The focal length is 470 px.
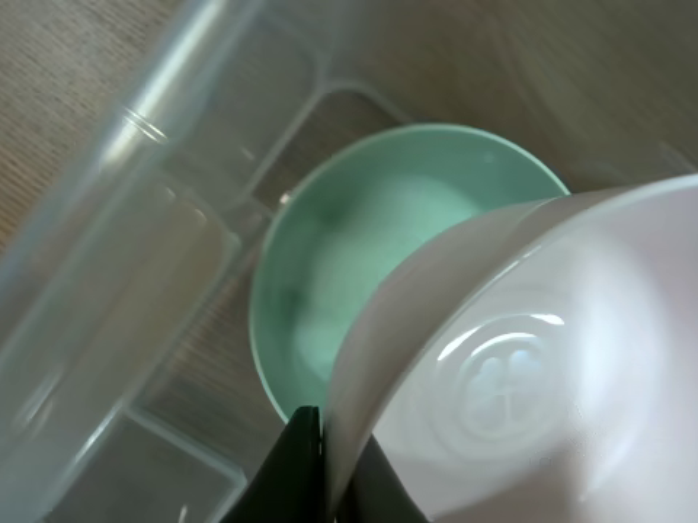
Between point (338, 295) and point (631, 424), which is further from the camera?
point (338, 295)

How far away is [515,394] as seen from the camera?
144 mm

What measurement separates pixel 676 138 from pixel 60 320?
0.301m

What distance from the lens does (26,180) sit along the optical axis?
0.187 m

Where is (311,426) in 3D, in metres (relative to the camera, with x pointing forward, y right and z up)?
(0.082, -0.007, -0.029)

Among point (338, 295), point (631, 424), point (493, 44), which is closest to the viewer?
point (631, 424)

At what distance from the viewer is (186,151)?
19.8 centimetres

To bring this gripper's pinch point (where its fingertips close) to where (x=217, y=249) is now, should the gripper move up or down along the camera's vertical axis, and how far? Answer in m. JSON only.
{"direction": "up", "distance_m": 0.039}

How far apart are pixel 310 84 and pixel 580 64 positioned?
0.129 meters

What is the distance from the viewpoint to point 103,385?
0.658 feet

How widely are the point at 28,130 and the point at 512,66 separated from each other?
0.694 ft

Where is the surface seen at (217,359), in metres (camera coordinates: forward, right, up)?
(0.208, -0.059, -0.044)

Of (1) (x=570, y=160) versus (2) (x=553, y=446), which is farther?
(1) (x=570, y=160)

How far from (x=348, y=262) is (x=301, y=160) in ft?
0.173

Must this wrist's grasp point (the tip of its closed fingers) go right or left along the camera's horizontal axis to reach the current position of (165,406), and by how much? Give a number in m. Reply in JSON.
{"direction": "left", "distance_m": 0.077}

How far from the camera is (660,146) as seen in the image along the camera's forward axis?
237 millimetres

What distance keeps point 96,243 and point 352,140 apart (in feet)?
0.388

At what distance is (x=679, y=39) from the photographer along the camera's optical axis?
234mm

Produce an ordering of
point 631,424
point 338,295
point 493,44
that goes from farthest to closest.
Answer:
point 493,44
point 338,295
point 631,424

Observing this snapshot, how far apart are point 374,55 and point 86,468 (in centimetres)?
22.2

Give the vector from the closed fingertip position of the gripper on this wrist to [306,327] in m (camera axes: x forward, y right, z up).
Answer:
(0.090, -0.013, 0.008)

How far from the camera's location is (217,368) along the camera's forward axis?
0.684ft

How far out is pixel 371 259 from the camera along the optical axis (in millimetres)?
188

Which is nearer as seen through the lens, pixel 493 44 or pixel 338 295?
pixel 338 295

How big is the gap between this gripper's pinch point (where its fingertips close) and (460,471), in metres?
0.068

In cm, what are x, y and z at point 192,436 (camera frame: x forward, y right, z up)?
(20.9, -7.1, -7.9)

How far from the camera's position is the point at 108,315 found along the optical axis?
0.650 ft
